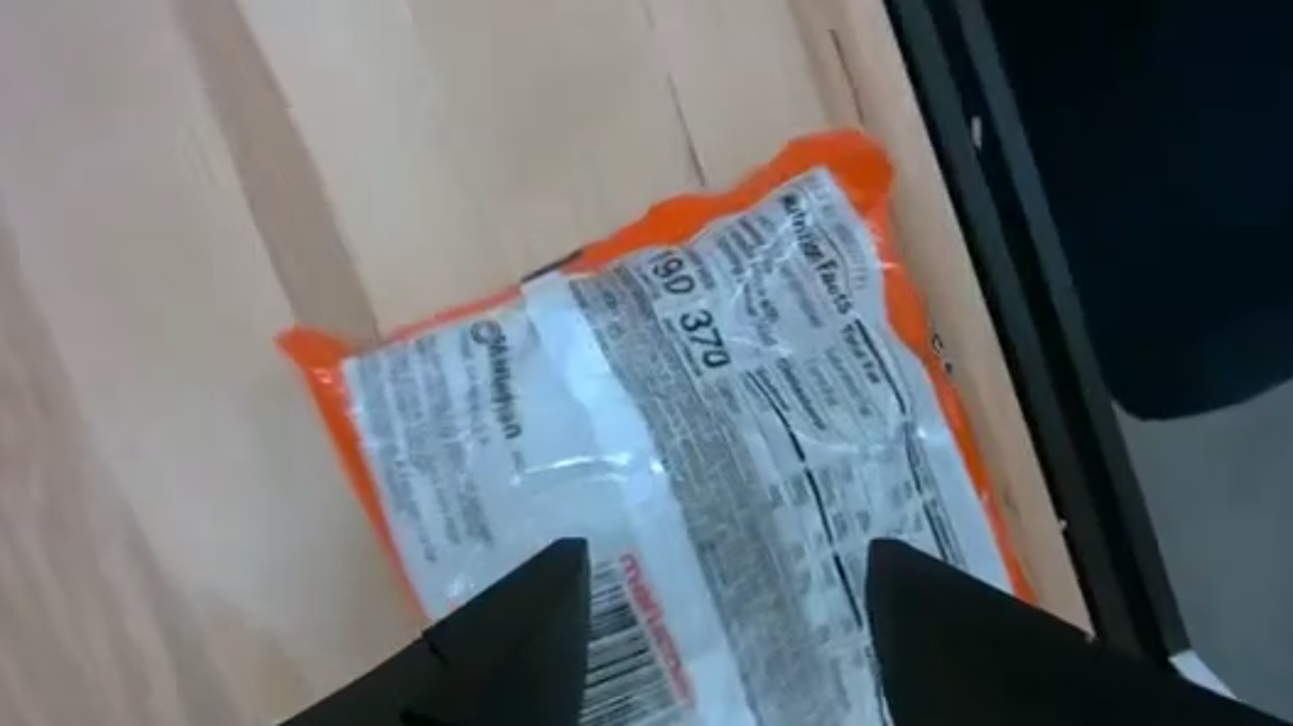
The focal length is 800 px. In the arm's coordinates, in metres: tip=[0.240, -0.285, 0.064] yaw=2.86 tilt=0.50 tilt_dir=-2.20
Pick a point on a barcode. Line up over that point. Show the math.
Barcode: at (629, 697)
Where the gripper would land: (681, 567)
Error right in the image ≈ -0.008 m
Error up in the image ≈ -0.023 m
Image right, in the arm's axes = (cos(yaw), sin(yaw)) = (cos(2.86), sin(2.86)) = (-0.961, 0.278)
Image up, in the arm's axes = (-sin(yaw), cos(yaw)) = (-0.278, -0.961)
Move = error right · image right + error up · image up = -0.008 · (-0.961, 0.278) + (-0.023) · (-0.278, -0.961) = (0.014, 0.020) m
Goal = tip + move = (0.240, -0.285) + (0.014, 0.020) = (0.254, -0.265) m
Length of the move = √(0.014² + 0.020²) = 0.024 m
Lined up to begin with (within 0.02 m)? 0.024 ≥ 0.02, so no
